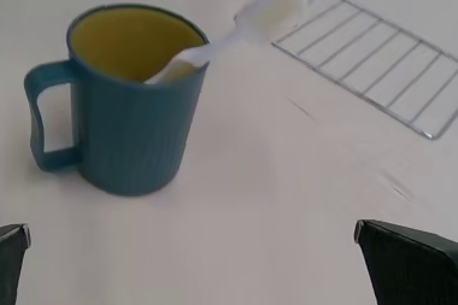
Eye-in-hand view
Query: Is the mug less or more of a hazard to an arm working on the right side of the view than to one on the left?
Result: less
Query: To bring the mug to the middle of the view, should the image content be dragged left or right?
Result: right
